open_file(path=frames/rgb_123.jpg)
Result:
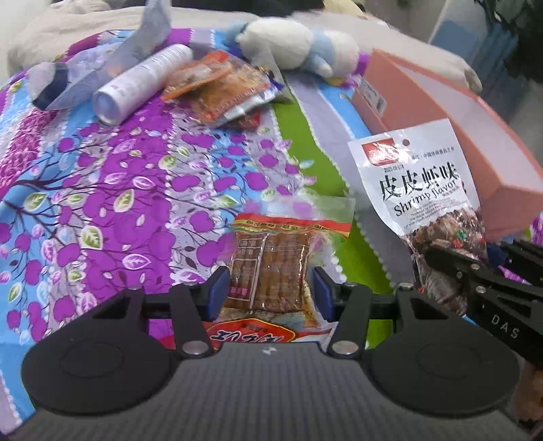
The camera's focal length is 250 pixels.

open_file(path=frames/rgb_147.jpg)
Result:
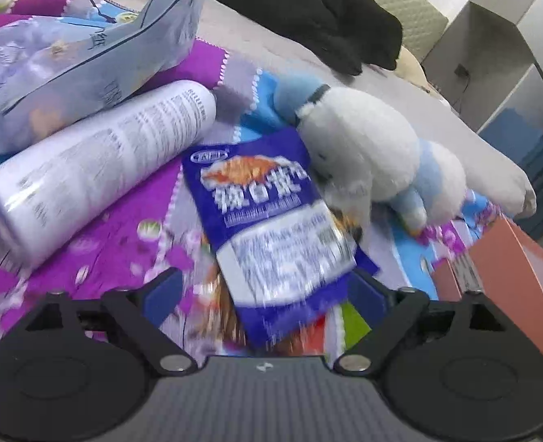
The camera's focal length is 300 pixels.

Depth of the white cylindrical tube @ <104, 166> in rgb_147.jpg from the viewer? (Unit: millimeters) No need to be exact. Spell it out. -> One hundred fifty millimetres
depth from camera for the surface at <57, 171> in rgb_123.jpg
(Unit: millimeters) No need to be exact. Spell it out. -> One hundred ninety-seven millimetres
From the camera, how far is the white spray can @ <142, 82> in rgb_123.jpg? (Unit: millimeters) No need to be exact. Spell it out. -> Two hundred eighty millimetres
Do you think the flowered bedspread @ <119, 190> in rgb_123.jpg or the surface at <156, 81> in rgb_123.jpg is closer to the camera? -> The flowered bedspread @ <119, 190> in rgb_123.jpg
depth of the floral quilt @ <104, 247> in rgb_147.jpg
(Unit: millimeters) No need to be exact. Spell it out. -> One hundred sixty-five millimetres
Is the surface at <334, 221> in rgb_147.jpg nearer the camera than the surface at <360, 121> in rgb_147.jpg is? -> Yep
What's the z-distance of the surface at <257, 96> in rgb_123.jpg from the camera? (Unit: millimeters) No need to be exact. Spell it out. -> Three hundred four millimetres
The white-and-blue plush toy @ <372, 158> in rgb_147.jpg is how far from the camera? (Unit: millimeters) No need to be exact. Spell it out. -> Two hundred sixty-two millimetres
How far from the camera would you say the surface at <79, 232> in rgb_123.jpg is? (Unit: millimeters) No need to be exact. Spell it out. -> One hundred seventy-six millimetres
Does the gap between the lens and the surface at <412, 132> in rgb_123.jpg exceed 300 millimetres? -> Nope
